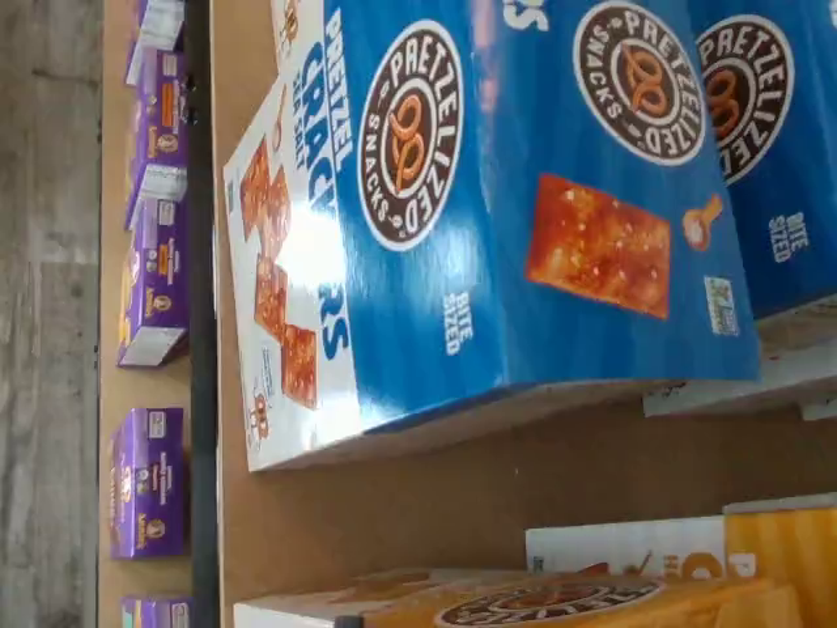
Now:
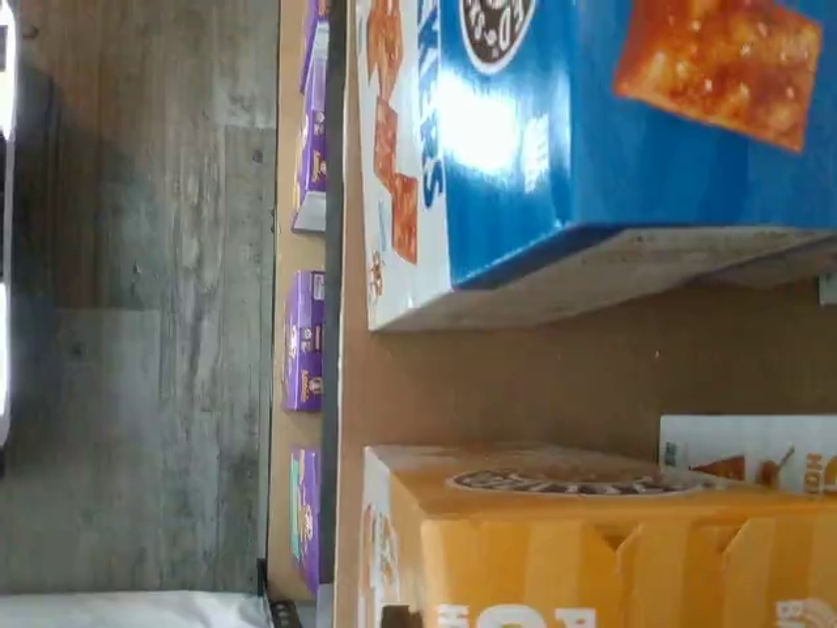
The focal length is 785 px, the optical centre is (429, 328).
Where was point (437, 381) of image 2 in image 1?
[319, 518]
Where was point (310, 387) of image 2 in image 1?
[148, 532]
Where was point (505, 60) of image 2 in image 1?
[414, 242]
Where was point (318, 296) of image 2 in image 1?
[154, 434]
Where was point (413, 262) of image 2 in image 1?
[312, 407]
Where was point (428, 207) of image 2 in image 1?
[330, 358]
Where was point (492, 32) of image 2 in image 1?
[397, 217]
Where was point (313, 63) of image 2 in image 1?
[142, 202]
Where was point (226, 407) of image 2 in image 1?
[44, 563]
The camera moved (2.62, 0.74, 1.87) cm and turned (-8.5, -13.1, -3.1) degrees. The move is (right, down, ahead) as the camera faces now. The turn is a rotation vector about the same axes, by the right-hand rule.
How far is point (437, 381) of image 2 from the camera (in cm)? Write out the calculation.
Same point in image 1: (319, 518)
Lens distortion: small
Corrected for the turn = (319, 518) rotated by (8.5, 13.1, 3.1) degrees = (493, 396)
Disparity in x = 493 - 437 = 56 px
Pixels from centre = 493 - 429 = 64 px
Depth = (focal length · move right - pixels from centre · move ahead) / disparity = (785 · 2.62 - 64 · 1.87) / 56 = (2056.7 - 119.68) / 56 = 1937.02 / 56 = 34.6 cm
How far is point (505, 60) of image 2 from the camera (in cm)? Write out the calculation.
Same point in image 1: (414, 242)
Lens distortion: small
Corrected for the turn = (414, 242) rotated by (8.5, 13.1, 3.1) degrees = (607, 122)
Disparity in x = 607 - 505 = 102 px
Pixels from centre = 607 - 429 = 178 px
Depth = (focal length · move right - pixels from centre · move ahead) / disparity = (785 · 2.62 - 178 · 1.87) / 102 = (2056.7 - 332.86) / 102 = 1723.84 / 102 = 16.9 cm
